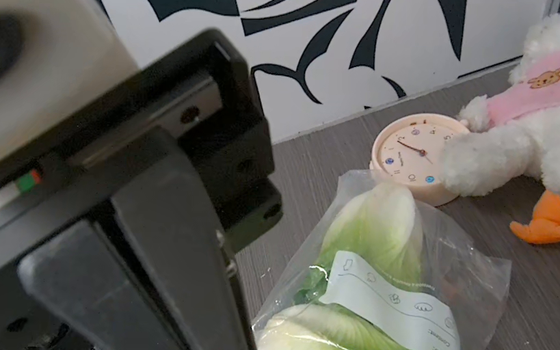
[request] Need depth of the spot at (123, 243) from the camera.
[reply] 4.5 inches
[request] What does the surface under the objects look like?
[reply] It is a grey surface with a streaky, wood-like grain.
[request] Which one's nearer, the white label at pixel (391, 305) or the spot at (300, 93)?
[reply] the white label at pixel (391, 305)
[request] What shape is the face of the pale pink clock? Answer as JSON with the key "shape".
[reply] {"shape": "round"}
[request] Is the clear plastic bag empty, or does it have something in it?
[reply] The clear plastic bag has green and white leafy vegetables in it.
